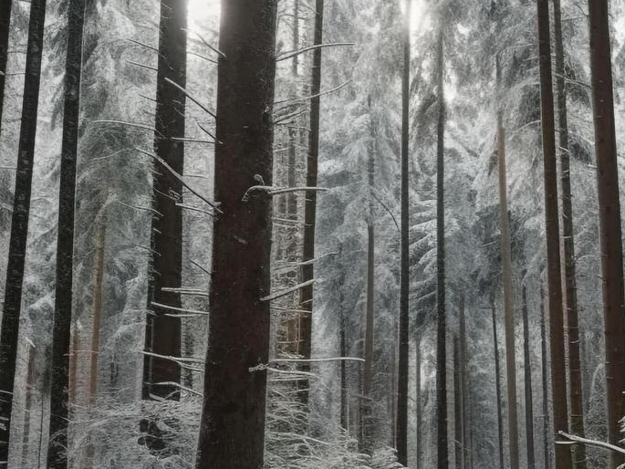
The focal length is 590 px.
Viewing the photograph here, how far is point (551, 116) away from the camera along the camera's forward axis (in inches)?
423

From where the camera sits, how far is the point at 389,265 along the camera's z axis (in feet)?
73.5

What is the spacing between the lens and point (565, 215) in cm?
1207

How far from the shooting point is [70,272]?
994 cm

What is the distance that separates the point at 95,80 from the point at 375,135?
7494 millimetres

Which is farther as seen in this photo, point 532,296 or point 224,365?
point 532,296

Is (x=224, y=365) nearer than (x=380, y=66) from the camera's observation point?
Yes

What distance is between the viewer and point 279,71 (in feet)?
52.8

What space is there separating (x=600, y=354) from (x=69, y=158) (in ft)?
74.3

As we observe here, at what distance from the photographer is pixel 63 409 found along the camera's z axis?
9.41 meters

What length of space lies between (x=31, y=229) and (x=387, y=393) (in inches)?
609

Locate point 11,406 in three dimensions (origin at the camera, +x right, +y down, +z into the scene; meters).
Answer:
(-4.18, 2.49, 8.84)

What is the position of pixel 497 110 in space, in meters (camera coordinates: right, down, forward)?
(4.81, -3.09, 15.01)

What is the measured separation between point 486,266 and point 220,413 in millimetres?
20670

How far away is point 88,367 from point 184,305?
51.9ft

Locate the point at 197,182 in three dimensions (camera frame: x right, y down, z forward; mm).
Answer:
(-2276, -999, 13040)

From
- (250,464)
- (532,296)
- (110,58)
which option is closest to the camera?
(250,464)

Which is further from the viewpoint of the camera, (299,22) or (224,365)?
(299,22)

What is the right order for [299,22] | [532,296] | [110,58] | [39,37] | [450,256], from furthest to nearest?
[532,296] → [450,256] → [299,22] → [110,58] → [39,37]

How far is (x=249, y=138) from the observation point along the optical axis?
15.8 ft

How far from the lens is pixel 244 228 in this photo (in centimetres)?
468

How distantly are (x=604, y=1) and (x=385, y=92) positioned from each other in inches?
332

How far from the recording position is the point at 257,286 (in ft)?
15.2
